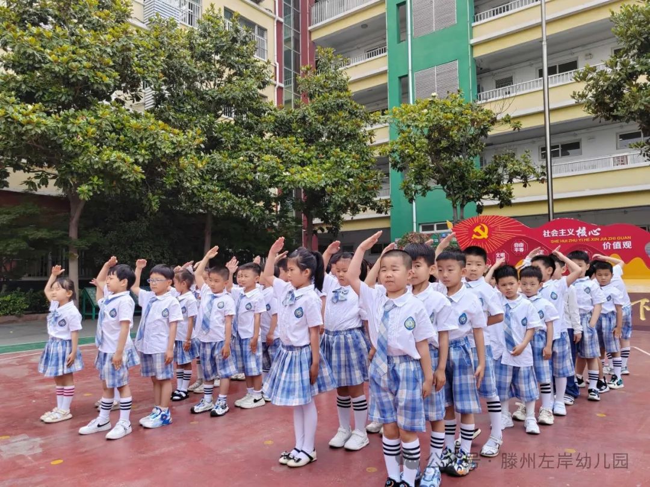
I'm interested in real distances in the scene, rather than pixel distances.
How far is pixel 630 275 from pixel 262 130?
9.43m

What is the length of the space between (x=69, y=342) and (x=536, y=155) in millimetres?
16038

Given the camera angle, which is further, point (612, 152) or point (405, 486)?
point (612, 152)

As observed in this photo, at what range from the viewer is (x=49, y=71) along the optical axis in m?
9.53

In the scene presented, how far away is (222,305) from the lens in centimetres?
467

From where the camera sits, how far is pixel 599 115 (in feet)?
34.3

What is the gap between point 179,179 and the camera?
36.7 feet

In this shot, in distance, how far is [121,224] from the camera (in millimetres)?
13047

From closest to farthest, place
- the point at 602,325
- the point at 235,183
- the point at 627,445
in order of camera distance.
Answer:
the point at 627,445
the point at 602,325
the point at 235,183

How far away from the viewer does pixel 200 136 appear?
464 inches

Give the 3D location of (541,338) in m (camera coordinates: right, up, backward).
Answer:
(1.85, -0.80, -4.20)

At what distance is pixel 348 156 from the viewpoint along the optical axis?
13.2 m

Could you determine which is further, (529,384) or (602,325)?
(602,325)

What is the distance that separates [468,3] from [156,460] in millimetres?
17305

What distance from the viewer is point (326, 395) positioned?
5.36 metres

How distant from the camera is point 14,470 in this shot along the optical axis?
3.44 m

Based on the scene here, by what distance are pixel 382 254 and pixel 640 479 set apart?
215 centimetres

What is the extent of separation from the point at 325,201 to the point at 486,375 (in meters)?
10.3

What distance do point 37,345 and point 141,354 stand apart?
5.63m

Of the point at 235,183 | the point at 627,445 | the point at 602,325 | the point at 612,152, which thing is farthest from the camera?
the point at 612,152

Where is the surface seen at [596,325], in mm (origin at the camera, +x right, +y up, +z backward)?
(2952, -891, -5367)

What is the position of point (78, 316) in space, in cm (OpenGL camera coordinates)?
(-228, -67, -456)
